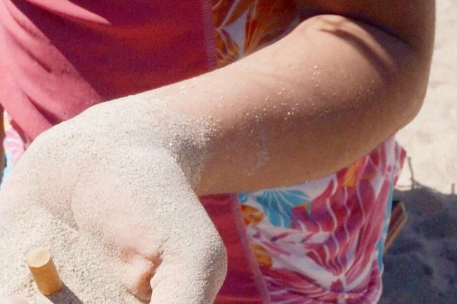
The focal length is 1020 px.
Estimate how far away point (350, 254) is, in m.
0.42
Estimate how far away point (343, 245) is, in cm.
41.8
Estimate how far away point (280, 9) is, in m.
0.39
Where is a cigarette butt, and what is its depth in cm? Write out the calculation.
Position in the image: (43, 271)
Endpoints: (33, 249), (53, 293)
Apparent size = √((53 - 33)² + (293 - 249)²) = 48 px
Actual size ≈ 1.6 cm
Distance from the camera = focal length · actual size / apparent size = 1020 · 1.6 / 48 = 34.0 cm
